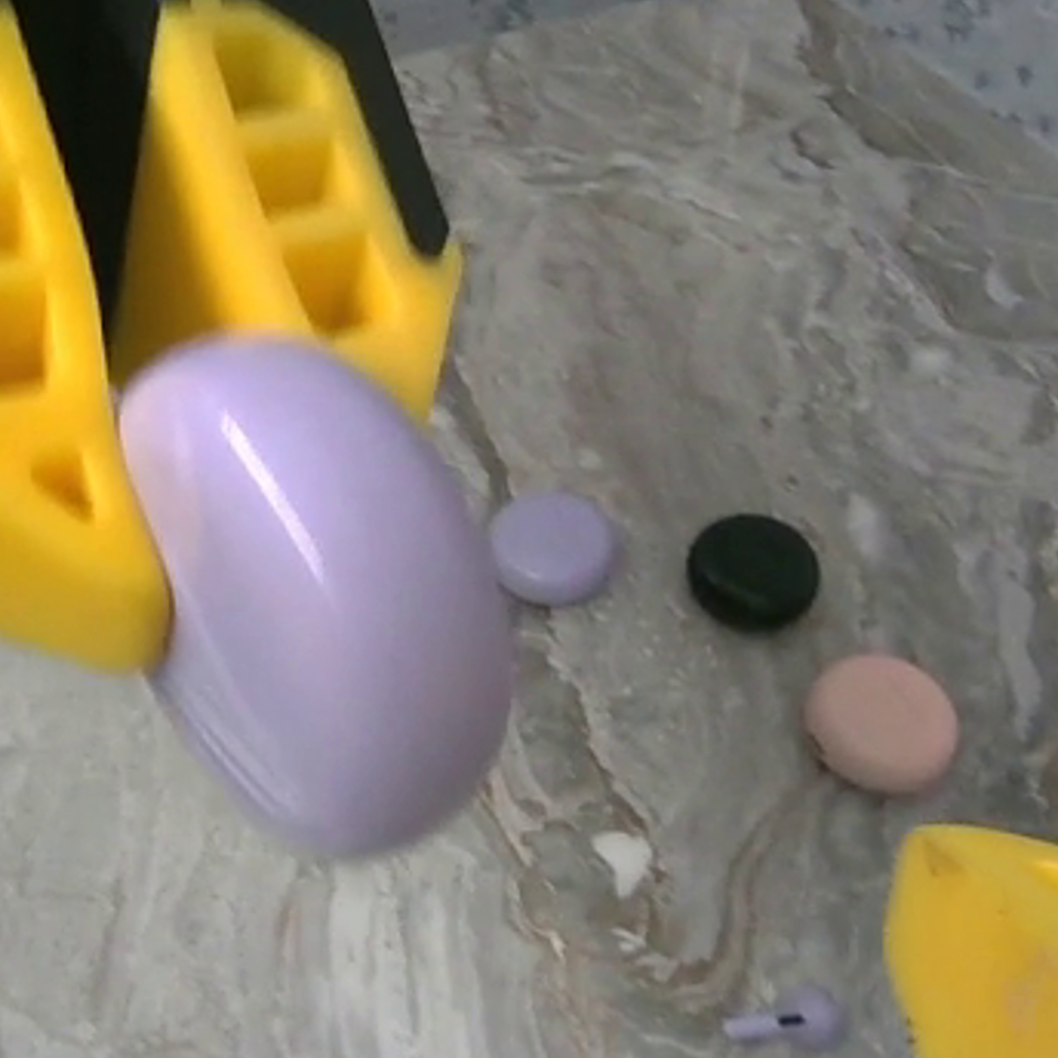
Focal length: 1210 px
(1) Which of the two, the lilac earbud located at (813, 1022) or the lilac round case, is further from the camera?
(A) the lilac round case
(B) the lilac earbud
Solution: (B) the lilac earbud
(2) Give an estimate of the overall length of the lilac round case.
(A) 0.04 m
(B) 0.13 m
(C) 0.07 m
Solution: (A) 0.04 m
